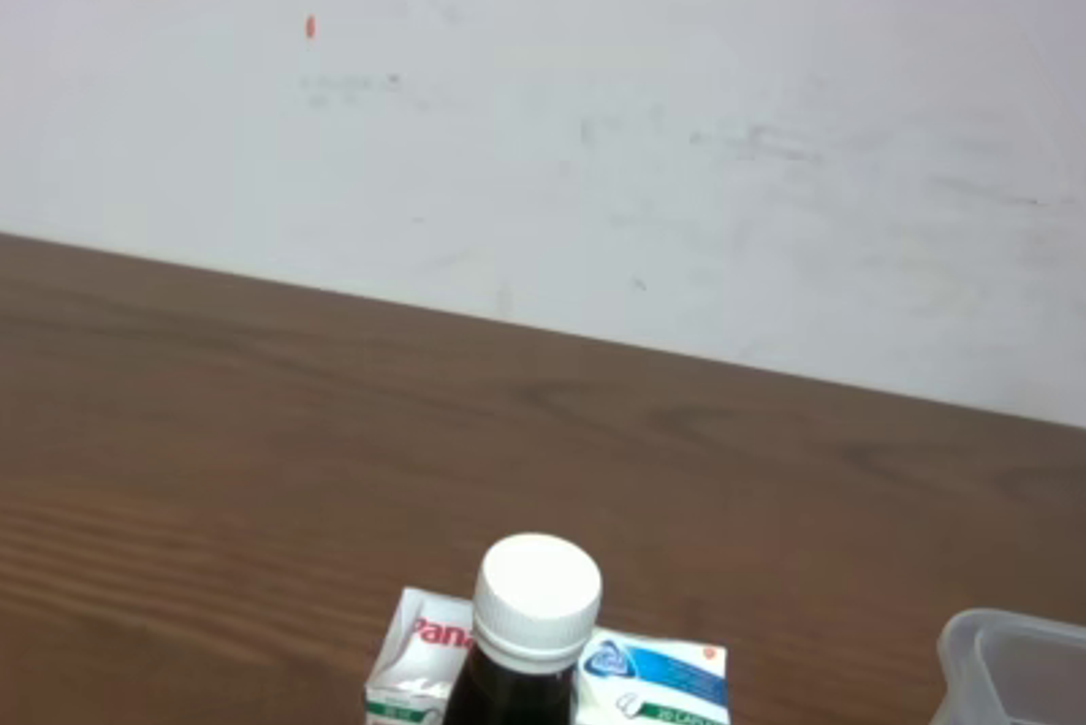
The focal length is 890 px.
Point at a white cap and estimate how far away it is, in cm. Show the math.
Location: (538, 585)
Opposite edges: (519, 668), (552, 536)
Span in pixels = sqrt((552 - 519)^2 + (668 - 536)^2) = 136 px
Actual span ≈ 3.4 cm
Depth = focal length * actual span / span in pixels = 890 * 3.4 / 136 = 22.2 cm
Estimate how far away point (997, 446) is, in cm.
56.4
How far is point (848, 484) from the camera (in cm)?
49.4
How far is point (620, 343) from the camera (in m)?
0.619
